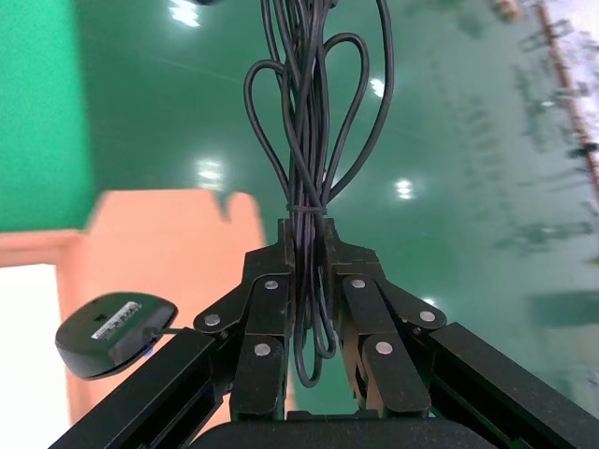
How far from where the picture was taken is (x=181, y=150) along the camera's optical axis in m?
0.61

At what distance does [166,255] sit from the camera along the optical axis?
1.635ft

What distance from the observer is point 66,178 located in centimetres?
47.7

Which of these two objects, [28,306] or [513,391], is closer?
[513,391]

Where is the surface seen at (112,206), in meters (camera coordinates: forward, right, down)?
(0.480, -0.225, -0.022)

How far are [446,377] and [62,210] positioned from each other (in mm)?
487

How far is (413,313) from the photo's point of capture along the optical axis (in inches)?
4.05

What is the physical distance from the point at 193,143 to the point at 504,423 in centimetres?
60.7

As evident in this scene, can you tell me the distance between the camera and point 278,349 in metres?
0.09

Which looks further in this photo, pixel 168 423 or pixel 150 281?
pixel 150 281

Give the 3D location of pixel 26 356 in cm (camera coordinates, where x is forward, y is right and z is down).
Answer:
(40.2, -28.0, 13.6)

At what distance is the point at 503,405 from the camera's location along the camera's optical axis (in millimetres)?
80

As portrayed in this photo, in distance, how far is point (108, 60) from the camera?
55.8 cm

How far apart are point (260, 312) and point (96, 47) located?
58.9 cm

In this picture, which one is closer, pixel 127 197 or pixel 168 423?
pixel 168 423

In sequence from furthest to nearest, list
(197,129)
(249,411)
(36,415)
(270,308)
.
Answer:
(197,129) → (36,415) → (270,308) → (249,411)

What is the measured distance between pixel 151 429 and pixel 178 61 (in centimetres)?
66.9

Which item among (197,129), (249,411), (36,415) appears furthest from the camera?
(197,129)

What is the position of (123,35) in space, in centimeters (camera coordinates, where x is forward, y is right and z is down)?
(58.6, -25.9, -27.8)

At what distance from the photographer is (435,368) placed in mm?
95

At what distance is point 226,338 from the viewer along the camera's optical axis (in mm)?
98

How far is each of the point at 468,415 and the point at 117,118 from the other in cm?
57.1

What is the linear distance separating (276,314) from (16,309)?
1.392 ft
